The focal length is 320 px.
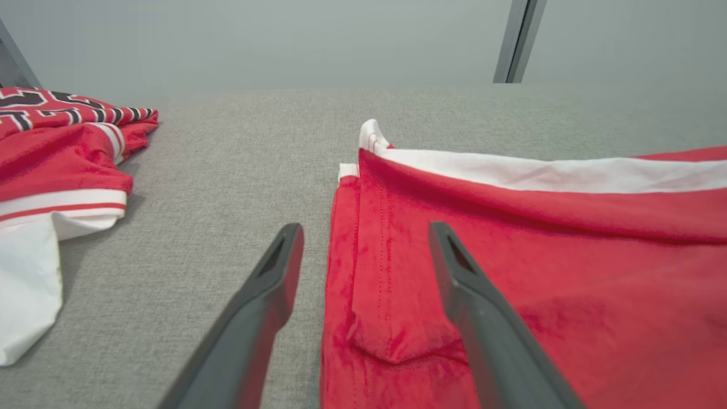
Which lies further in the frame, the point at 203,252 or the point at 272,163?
the point at 272,163

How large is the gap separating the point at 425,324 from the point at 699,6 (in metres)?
0.837

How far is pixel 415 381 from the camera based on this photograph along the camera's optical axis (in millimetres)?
129

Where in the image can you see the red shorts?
(606, 285)

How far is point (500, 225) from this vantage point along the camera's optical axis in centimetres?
17.4

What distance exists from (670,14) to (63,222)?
912 millimetres

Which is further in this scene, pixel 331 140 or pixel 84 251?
pixel 331 140

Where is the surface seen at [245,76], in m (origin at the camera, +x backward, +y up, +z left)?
(-0.622, 0.254, 0.234)

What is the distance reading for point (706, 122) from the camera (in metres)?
0.293

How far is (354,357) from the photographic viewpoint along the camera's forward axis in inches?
5.20

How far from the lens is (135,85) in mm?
631

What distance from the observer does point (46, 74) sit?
0.613 metres

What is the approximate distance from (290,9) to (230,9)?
0.105 m

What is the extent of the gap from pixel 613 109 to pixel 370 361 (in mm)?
346

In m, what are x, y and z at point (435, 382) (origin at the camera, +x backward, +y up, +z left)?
(-0.129, -0.071, -0.028)

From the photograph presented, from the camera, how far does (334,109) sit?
0.313m

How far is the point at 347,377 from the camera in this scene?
0.126m

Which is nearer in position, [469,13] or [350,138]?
[350,138]
